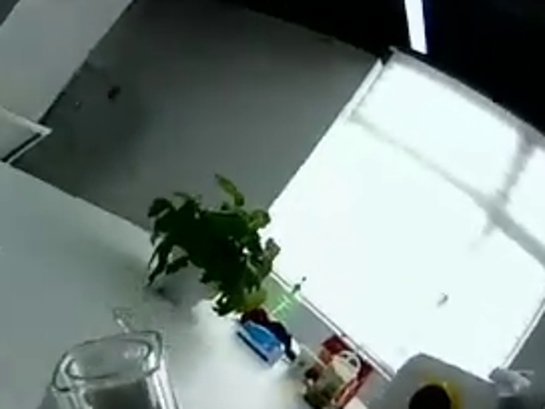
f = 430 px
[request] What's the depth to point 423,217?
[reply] About 2.523m.
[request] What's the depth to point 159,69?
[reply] About 3.391m.
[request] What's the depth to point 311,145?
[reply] About 2.840m.
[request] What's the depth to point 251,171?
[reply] About 2.880m.
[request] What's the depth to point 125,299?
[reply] About 0.812m.
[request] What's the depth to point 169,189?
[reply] About 2.980m.
